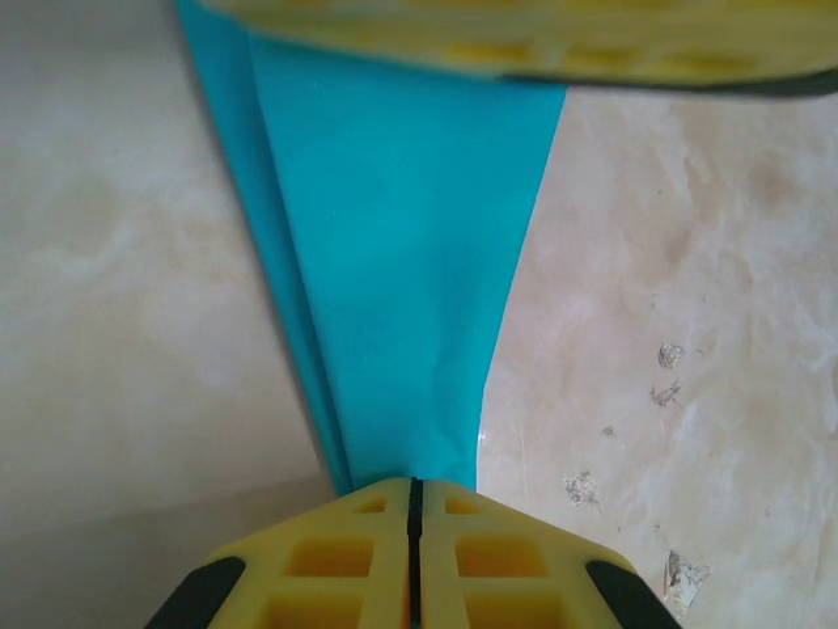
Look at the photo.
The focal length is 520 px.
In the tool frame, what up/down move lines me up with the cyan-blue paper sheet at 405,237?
up by 0.042 m
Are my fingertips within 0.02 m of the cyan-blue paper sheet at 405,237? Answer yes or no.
no
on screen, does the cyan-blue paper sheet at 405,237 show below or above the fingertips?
above
